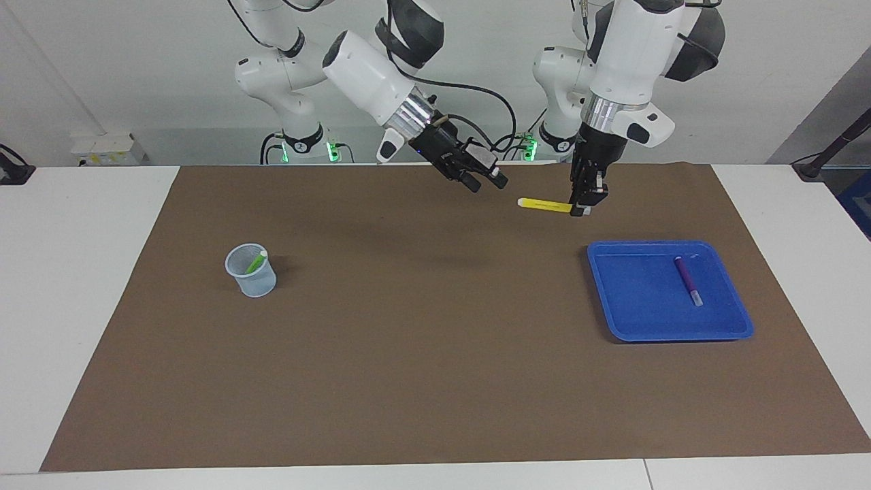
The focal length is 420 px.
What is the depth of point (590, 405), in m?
0.852
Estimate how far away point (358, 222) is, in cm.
111.4
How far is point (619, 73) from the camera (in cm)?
55.7
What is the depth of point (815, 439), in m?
0.823
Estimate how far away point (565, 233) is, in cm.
110.3
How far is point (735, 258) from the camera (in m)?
1.069
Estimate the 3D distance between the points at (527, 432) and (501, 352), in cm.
16.6
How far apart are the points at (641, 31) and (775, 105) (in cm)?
192.9
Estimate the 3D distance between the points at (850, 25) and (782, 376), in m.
1.586
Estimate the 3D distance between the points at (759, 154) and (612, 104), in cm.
213.6
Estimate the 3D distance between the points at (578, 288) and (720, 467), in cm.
43.1
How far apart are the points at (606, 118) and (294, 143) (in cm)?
96.8
